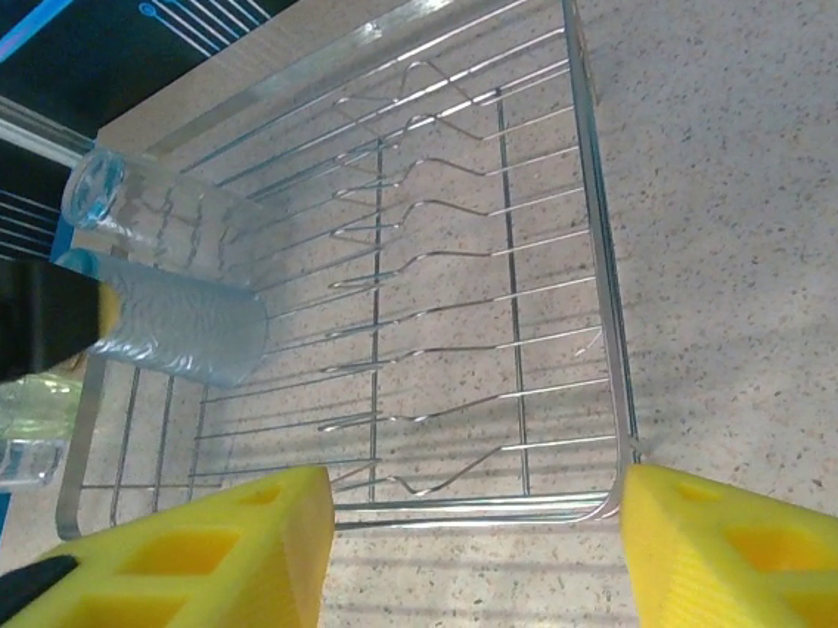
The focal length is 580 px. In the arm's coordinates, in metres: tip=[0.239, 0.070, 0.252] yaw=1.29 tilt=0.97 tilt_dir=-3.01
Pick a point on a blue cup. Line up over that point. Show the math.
Blue cup: pixel (177, 319)
Spot straight below the gripper: (726, 510)
Offset right in the picture ≈ -0.331 m
Offset up in the picture ≈ 0.134 m
Picture right, in the arm's axes = (cos(yaw), sin(yaw)) = (cos(1.29), sin(1.29)) = (0.277, 0.961)
Picture up, in the arm's axes = (-sin(yaw), cos(yaw)) = (-0.961, 0.277)
Move = offset right × picture right + offset up × picture up = -0.331 × (0.277, 0.961) + 0.134 × (-0.961, 0.277) = (-0.220, -0.281) m
Target = tip + move = (0.239, 0.070) + (-0.220, -0.281) = (0.019, -0.211) m
Distance to move = √((-0.220)² + (-0.281)²) = 0.357 m
Lined up already (within 0.02 m)? 0.357 ≥ 0.02, so no
